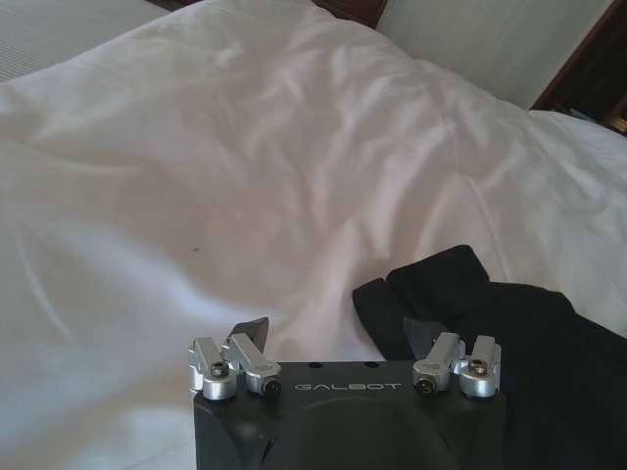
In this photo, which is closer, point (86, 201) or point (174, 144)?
point (86, 201)

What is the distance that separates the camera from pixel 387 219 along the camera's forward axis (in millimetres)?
374

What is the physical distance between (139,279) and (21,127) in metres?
0.130

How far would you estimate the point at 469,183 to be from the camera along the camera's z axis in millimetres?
514

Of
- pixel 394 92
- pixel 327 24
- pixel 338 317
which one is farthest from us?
pixel 327 24

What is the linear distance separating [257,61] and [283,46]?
0.167 m

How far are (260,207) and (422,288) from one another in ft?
0.466

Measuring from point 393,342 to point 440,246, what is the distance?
156 millimetres

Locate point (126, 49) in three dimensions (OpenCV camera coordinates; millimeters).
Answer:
(-189, -193, 386)

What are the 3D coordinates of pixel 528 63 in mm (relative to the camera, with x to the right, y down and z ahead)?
(1676, -1392, 2999)

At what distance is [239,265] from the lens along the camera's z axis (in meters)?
0.256

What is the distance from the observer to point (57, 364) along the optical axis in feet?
0.518

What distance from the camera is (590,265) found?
48.4cm

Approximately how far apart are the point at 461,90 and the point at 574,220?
22.97 inches

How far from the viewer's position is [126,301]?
193 mm

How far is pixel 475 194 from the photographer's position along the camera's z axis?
489 mm

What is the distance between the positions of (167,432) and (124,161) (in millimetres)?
180

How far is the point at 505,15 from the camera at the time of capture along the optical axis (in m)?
2.816

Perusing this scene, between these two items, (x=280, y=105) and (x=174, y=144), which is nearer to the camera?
(x=174, y=144)

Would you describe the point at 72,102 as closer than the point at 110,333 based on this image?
No

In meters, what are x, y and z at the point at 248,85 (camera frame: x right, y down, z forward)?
(-0.080, -0.187, 0.464)

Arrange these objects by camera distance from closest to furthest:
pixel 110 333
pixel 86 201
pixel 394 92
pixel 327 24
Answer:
1. pixel 110 333
2. pixel 86 201
3. pixel 394 92
4. pixel 327 24

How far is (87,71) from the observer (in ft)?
1.051
